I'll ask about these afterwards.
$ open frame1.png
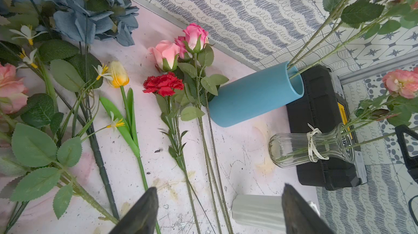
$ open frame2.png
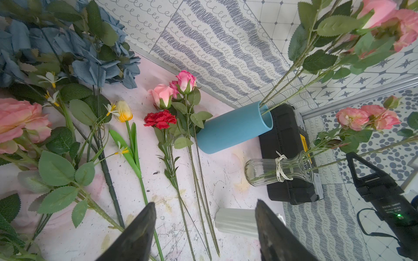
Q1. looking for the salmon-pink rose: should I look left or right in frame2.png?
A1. left

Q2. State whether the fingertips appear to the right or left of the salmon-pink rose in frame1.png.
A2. right

